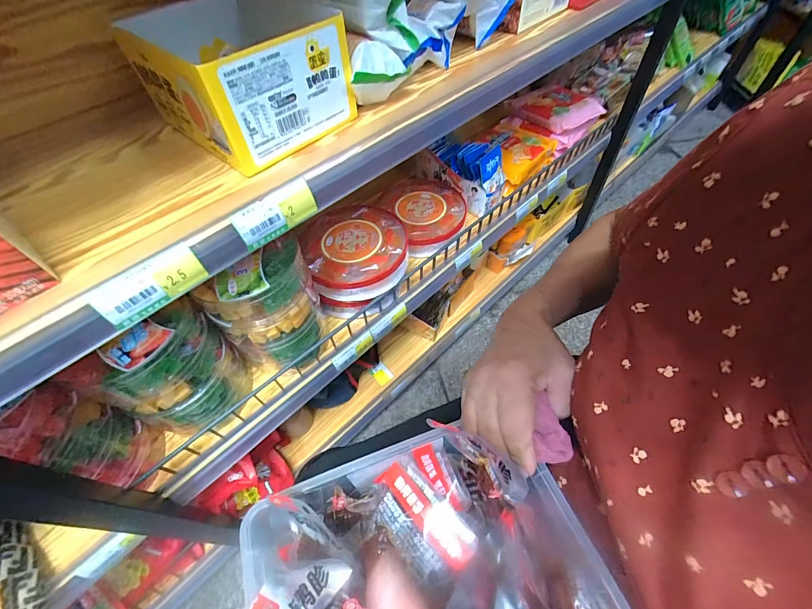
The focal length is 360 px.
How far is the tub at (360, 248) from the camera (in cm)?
60.7
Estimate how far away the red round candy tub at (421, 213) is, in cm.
72.2
